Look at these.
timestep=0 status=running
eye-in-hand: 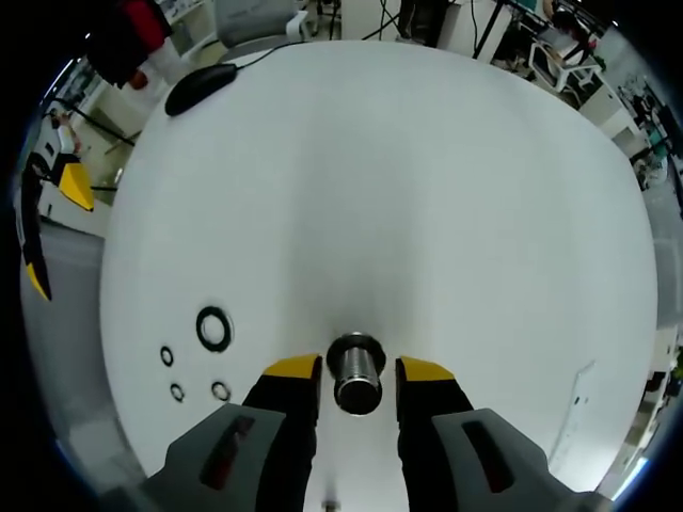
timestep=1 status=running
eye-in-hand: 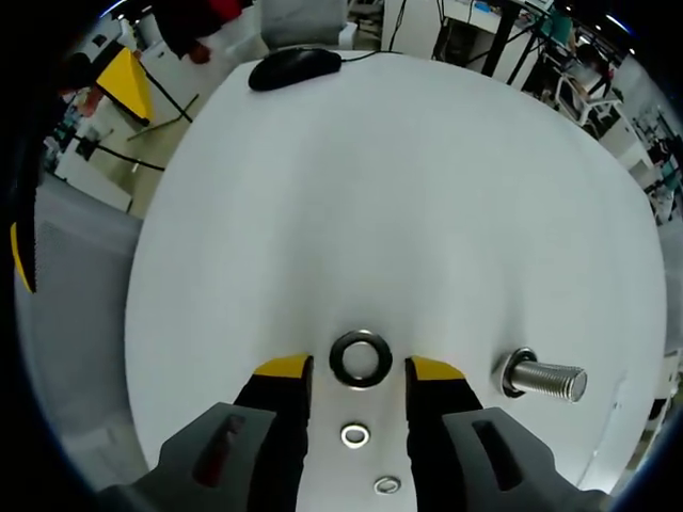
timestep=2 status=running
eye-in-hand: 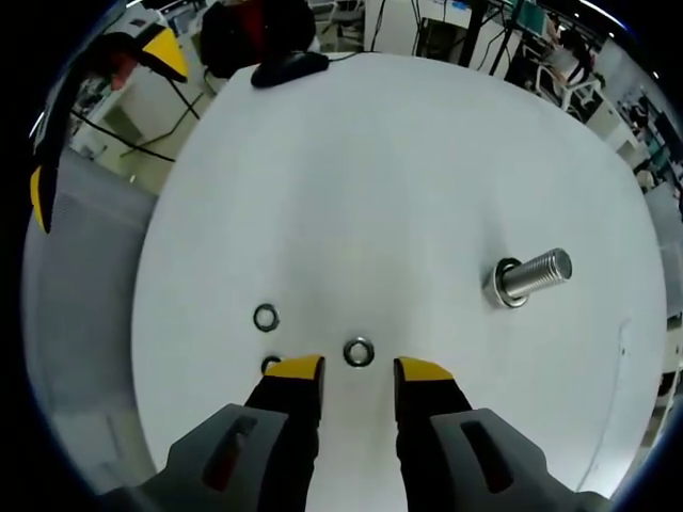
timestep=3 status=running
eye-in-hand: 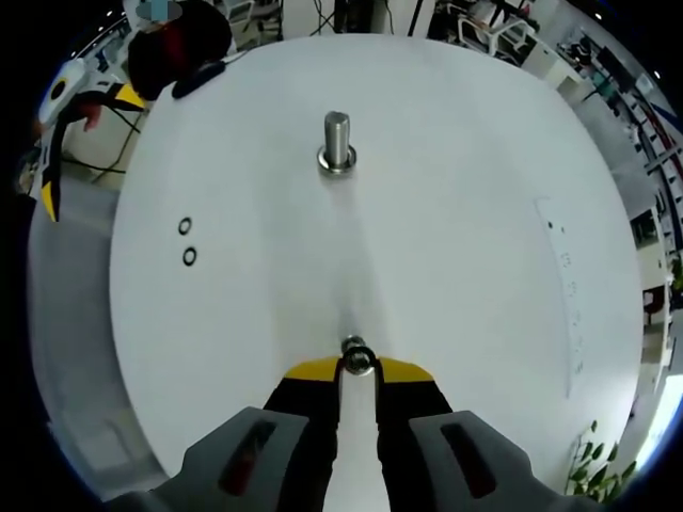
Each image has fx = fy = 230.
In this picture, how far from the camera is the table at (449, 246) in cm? 19.5 cm
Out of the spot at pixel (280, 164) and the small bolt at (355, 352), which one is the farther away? the spot at pixel (280, 164)
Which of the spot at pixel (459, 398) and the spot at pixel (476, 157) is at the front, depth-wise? the spot at pixel (459, 398)
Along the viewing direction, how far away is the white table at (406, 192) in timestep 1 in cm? 15.2 cm
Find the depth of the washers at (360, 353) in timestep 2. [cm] 13.3 cm
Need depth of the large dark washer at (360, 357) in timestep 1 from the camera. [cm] 12.4 cm
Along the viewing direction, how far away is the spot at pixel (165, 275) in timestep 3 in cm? 17.5 cm
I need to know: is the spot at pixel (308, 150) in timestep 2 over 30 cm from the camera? no
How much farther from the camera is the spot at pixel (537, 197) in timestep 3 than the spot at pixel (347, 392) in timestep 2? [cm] 9.3 cm
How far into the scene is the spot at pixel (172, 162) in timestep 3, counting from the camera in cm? 20.4 cm
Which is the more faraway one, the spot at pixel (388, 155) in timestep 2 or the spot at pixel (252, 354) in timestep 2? the spot at pixel (388, 155) in timestep 2
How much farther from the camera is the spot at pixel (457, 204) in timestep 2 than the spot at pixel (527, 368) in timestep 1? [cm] 7.1 cm
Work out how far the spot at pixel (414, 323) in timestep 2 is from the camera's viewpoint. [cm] 13.8 cm
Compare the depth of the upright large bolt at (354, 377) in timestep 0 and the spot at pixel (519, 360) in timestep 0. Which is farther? the spot at pixel (519, 360) in timestep 0
